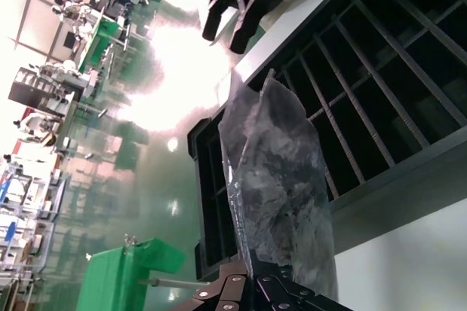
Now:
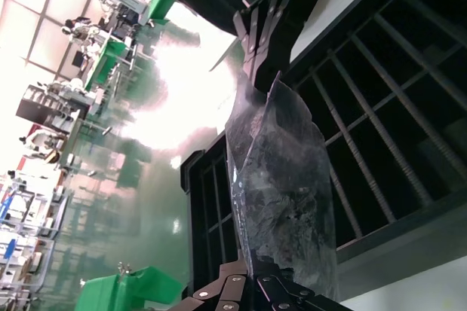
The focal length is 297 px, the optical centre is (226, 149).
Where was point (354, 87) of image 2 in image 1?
[358, 49]
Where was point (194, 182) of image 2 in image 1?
[201, 149]
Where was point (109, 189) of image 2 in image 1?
[107, 172]
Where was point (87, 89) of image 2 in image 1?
[80, 71]
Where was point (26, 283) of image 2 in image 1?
[28, 264]
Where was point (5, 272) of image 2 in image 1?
[7, 254]
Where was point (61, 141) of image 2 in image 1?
[57, 124]
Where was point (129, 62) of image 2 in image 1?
[122, 42]
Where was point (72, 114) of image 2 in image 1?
[66, 97]
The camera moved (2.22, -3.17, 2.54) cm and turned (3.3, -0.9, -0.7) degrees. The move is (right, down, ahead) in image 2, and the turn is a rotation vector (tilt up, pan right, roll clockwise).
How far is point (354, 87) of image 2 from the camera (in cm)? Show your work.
Same point in image 1: (358, 49)
Lens distortion: small
With the camera's turn undone = (358, 49) rotated by (-3.3, 0.9, 0.7) degrees = (362, 69)
Disparity in y = 69 - 87 = -18 px
Pixels from centre = 69 - 149 = -80 px
Depth = (focal length × move down - pixels from centre × move ahead) / disparity = (297 × (-3.17) - (-80) × 2.54) / (-18) = (-941.49 - (-203.2)) / (-18) = -738.29 / (-18) = 41.0 cm
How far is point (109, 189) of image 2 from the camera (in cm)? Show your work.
Same point in image 1: (107, 172)
Lens distortion: small
With the camera's turn undone = (107, 172) rotated by (-3.3, 0.9, 0.7) degrees = (111, 188)
Disparity in x = 111 - 109 = 2 px, too small to triangulate
Depth by eye ≈ 453.0 cm
